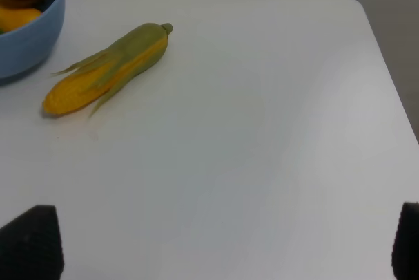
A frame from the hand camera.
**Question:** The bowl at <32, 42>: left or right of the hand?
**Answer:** left

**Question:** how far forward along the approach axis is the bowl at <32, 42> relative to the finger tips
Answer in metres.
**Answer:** 0.383

